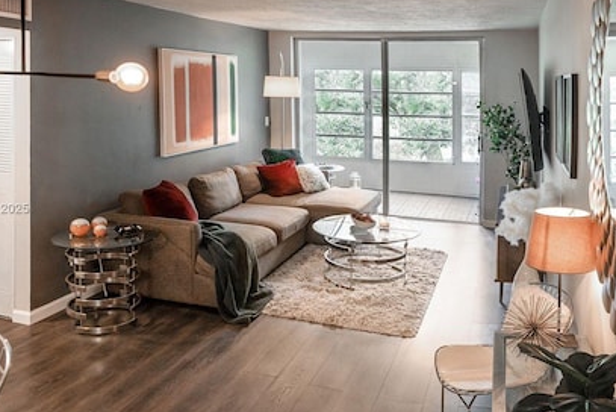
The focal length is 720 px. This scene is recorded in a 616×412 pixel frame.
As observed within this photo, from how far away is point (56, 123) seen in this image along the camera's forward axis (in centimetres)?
527

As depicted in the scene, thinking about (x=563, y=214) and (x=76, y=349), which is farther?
(x=76, y=349)

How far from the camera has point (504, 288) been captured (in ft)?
20.2

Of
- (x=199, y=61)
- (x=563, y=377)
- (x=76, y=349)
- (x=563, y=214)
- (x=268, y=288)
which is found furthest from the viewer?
(x=199, y=61)

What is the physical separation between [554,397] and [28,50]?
447cm

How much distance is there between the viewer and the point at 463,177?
9.24 m

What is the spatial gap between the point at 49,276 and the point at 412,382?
9.22ft

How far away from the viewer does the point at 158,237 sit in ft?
17.9

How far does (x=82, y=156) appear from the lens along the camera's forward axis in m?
5.59

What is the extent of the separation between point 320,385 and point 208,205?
3.16 m

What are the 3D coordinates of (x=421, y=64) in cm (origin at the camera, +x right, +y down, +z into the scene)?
(144, -179, 904)

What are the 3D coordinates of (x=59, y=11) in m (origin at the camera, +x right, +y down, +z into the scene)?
(-1.79, -1.41, 5.22)

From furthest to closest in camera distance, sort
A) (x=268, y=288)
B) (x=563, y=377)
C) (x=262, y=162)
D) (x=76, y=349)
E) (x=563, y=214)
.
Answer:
(x=262, y=162)
(x=268, y=288)
(x=76, y=349)
(x=563, y=214)
(x=563, y=377)

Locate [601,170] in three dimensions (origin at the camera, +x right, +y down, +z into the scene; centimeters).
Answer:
(91, -11, 222)

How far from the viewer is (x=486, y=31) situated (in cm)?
861

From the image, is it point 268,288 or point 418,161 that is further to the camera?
point 418,161

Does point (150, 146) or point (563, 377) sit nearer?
point (563, 377)

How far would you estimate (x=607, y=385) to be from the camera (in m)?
1.53

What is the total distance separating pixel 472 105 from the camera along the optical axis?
8959 mm

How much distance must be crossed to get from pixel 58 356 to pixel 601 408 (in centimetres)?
384

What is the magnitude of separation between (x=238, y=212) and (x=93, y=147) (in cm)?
172

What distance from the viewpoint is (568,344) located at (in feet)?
8.61

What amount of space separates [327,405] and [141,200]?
266 cm
